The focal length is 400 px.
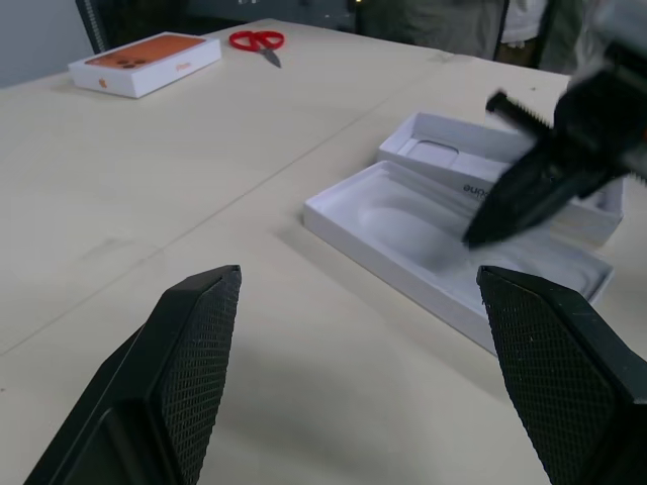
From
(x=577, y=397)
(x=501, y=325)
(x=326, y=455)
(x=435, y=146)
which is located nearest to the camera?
(x=577, y=397)

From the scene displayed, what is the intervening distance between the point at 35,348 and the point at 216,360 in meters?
0.191

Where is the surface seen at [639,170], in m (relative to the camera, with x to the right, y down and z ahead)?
(0.142, -0.034, 0.177)

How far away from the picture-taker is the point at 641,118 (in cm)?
16.9

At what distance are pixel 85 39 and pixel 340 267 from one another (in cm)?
91.3

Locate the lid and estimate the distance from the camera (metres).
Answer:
[454, 161], 0.368 metres

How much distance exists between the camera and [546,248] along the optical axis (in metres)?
0.264

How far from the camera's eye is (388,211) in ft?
0.986

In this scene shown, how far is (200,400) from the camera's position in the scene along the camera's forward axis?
0.241 feet

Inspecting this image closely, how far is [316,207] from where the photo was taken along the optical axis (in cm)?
28.6

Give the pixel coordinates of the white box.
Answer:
(404, 227)

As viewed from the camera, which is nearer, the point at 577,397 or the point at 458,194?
the point at 577,397

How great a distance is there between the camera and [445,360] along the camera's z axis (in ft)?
0.677

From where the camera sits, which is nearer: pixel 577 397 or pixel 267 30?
pixel 577 397

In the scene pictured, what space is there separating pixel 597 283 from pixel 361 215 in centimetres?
15.6

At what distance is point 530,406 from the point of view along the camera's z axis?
0.078 m

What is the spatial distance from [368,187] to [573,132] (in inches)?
5.92

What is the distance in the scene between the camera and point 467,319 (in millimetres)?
214

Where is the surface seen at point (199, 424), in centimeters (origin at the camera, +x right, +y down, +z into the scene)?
(-2.3, 3.3, 7.3)
